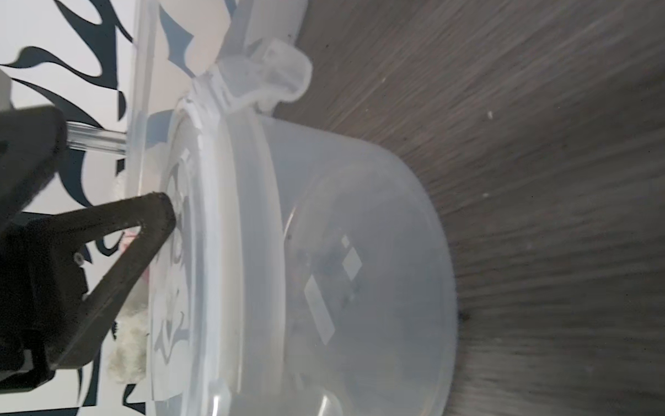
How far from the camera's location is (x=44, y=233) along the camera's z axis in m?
0.138

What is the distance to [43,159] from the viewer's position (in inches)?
3.22

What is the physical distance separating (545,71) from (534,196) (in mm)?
31

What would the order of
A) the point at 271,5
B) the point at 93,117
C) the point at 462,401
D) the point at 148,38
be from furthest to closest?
the point at 93,117 → the point at 271,5 → the point at 148,38 → the point at 462,401

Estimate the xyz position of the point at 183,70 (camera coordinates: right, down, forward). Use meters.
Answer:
(-0.099, -0.084, 0.240)

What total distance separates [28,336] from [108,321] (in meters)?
0.029

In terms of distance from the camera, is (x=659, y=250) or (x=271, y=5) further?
(x=271, y=5)

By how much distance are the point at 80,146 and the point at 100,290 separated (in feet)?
2.264

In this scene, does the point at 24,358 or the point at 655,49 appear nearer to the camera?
the point at 655,49

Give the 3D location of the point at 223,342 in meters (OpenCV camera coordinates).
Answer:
(-0.023, 0.027, 0.074)

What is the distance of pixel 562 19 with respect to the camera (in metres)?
0.113

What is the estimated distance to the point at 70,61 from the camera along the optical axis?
1.705 feet

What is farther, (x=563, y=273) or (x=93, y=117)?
(x=93, y=117)

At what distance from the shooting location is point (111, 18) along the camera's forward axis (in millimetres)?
466

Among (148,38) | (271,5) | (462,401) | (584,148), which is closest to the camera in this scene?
(584,148)

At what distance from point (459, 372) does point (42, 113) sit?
143 millimetres

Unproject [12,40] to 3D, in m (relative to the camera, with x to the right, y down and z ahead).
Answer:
(-0.439, -0.217, 0.467)

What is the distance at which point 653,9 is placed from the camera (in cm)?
9.7

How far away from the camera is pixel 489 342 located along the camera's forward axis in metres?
0.120

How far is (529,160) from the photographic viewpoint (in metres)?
0.116

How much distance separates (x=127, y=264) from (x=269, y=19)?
0.183m

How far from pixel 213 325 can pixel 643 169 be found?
0.099 metres

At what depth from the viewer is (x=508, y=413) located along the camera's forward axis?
11.2 cm
